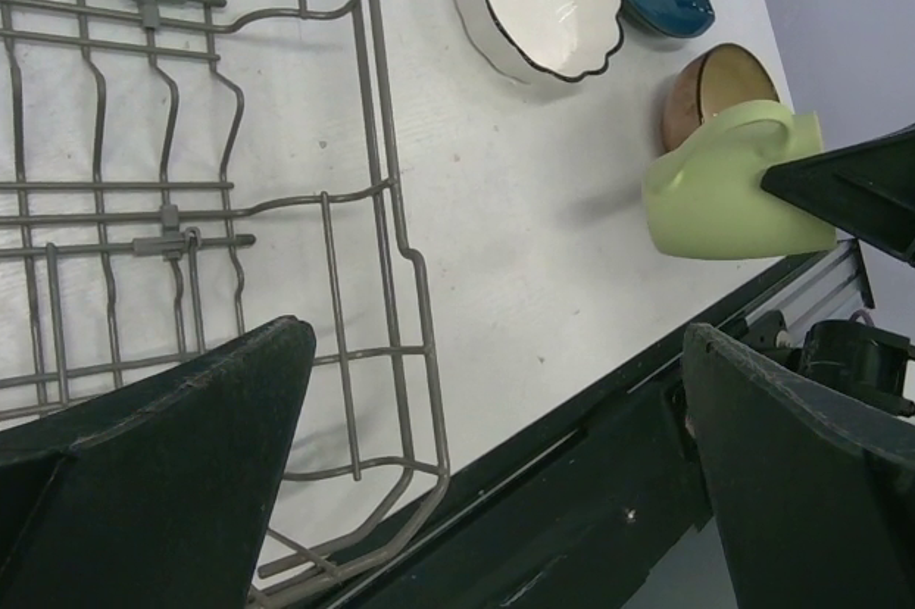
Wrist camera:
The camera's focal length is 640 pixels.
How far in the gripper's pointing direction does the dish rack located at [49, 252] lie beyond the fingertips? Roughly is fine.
10 centimeters

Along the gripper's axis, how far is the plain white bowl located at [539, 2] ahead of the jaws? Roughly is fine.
38 centimeters

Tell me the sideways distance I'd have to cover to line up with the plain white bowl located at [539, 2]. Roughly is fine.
Right: 2 centimeters

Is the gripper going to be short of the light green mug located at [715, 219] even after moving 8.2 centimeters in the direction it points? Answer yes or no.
Yes

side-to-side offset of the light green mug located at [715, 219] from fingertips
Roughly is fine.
Right: 12 centimeters

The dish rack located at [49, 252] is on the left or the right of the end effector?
Left

